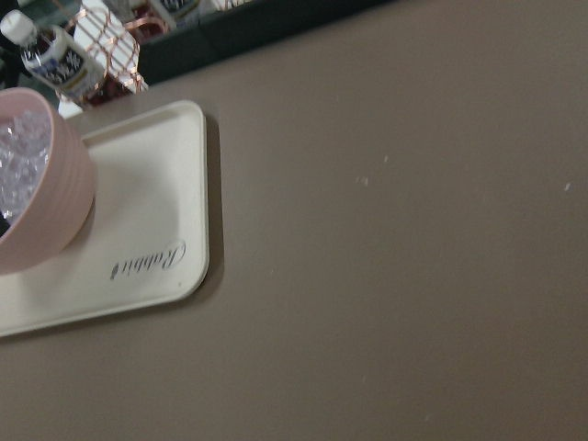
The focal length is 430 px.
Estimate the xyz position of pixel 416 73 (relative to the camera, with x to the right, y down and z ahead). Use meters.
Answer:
(0.106, -0.129, 0.370)

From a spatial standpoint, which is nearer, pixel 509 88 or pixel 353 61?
pixel 509 88

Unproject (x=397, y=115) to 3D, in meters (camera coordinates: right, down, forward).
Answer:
(0.088, -0.091, 0.362)

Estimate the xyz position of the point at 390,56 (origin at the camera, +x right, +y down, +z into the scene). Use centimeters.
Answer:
(8.7, -15.0, 38.6)

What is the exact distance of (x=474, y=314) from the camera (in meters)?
0.29

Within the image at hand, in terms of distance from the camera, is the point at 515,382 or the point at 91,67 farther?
the point at 91,67

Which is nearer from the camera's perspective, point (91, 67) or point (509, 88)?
point (509, 88)

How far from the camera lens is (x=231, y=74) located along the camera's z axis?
45.6 cm

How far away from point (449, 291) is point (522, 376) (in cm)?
6.7

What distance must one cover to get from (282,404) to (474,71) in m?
0.30

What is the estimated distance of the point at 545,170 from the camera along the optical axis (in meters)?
0.30

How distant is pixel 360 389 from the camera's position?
0.978 ft

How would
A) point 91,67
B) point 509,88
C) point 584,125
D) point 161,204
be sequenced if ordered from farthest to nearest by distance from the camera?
point 91,67
point 161,204
point 509,88
point 584,125

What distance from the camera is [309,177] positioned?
374mm

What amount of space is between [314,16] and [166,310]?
31.6 cm

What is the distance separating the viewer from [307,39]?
0.43 m

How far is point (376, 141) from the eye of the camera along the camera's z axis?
0.36 metres

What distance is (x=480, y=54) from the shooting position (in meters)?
0.35

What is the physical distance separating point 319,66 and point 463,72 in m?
0.13

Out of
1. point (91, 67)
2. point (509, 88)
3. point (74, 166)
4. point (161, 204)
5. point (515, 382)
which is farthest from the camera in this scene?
point (91, 67)

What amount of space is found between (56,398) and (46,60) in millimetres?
346

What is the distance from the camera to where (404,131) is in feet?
1.16

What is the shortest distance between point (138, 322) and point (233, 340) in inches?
4.00
